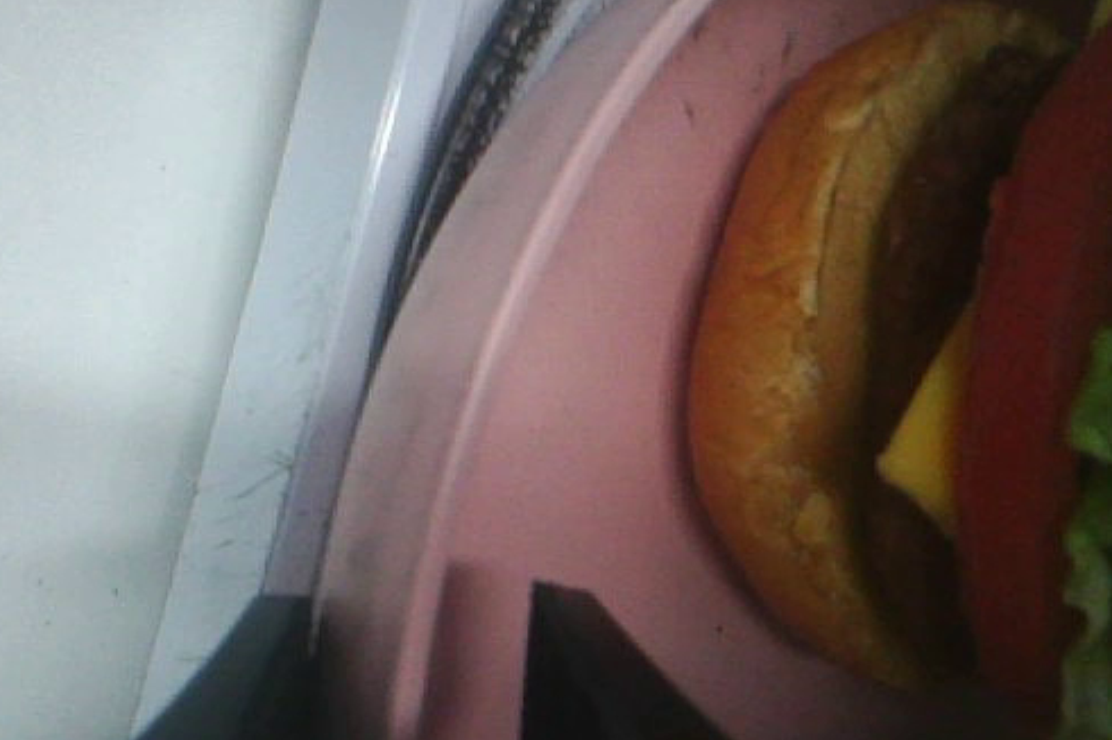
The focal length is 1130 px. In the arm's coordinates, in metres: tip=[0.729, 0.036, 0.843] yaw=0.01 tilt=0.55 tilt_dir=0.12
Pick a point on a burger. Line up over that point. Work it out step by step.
Burger: pixel (827, 336)
Spot straight below the gripper: (127, 421)
Error right in the image ≈ 0.081 m
Error up in the image ≈ 0.023 m
Image right, in the arm's axes = (cos(yaw), sin(yaw)) = (cos(0.01), sin(0.01)) = (1.000, 0.010)
Image up, in the arm's axes = (-sin(yaw), cos(yaw)) = (-0.010, 1.000)
Move = error right × image right + error up × image up = 0.081 × (1.000, 0.010) + 0.023 × (-0.010, 1.000) = (0.081, 0.024) m
New position = tip + move = (0.729, 0.036) + (0.081, 0.024) = (0.810, 0.060) m
Length of the move = √(0.081² + 0.024²) = 0.084 m
Lined up before moving (within 0.02 m)? 0.084 ≥ 0.02, so no
